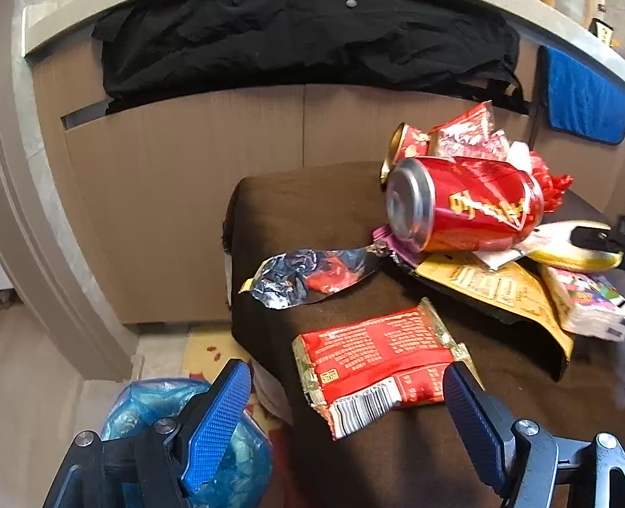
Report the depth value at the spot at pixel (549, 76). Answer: About 14.0in
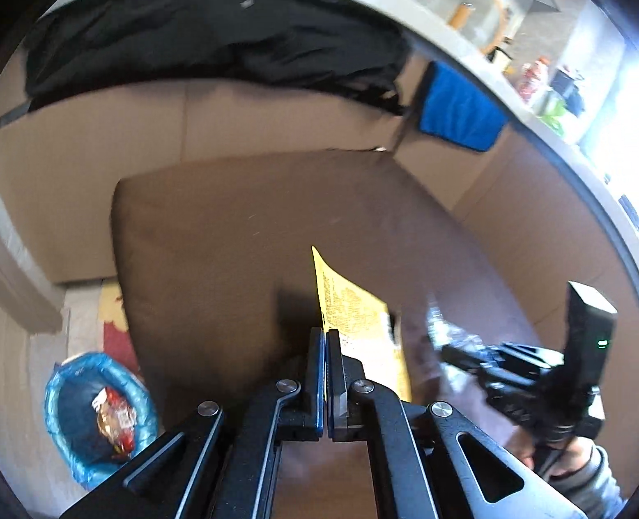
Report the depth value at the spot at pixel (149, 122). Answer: About 11.7in
